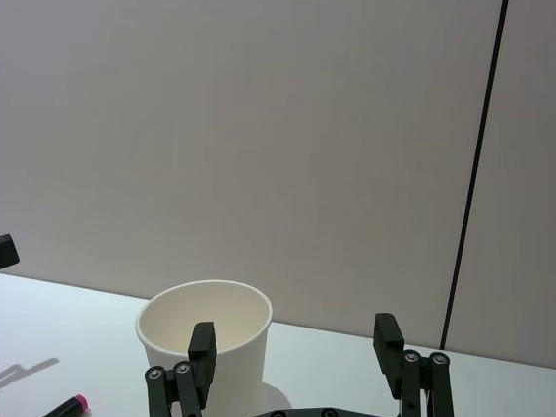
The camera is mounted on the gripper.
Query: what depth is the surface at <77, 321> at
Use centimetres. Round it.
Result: Estimated at 44 cm.
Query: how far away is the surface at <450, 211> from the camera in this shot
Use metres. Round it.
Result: I'd estimate 0.34 m.
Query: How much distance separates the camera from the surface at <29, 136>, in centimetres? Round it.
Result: It's roughly 45 cm from the lens.
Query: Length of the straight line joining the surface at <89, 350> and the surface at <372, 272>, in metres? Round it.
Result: About 0.30 m apart.
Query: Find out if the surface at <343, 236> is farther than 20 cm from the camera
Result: yes
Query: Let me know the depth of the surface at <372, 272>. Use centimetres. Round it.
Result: Looks like 38 cm.
